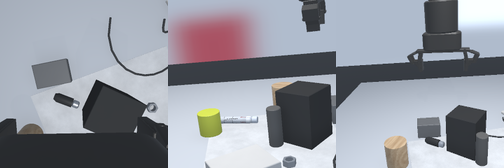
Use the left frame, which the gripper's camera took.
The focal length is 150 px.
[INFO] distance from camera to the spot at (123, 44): 308 millimeters
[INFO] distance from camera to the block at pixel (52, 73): 272 millimeters
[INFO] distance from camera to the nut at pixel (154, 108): 320 millimeters
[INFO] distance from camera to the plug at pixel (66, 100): 299 millimeters
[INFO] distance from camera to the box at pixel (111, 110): 222 millimeters
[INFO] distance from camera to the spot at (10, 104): 317 millimeters
